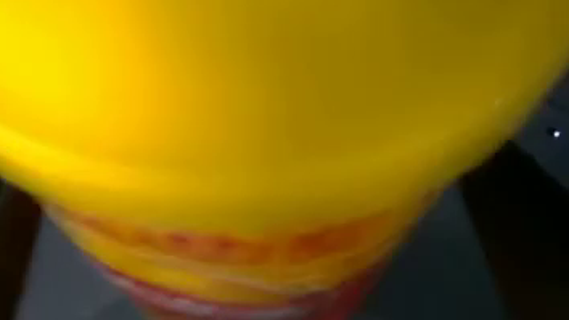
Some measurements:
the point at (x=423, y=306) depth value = 22.9 centimetres.
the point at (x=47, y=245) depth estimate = 23.5 centimetres.
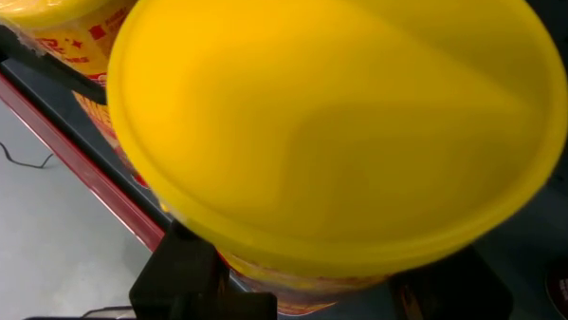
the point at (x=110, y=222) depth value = 115.1 centimetres.
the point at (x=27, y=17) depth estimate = 11.0 centimetres.
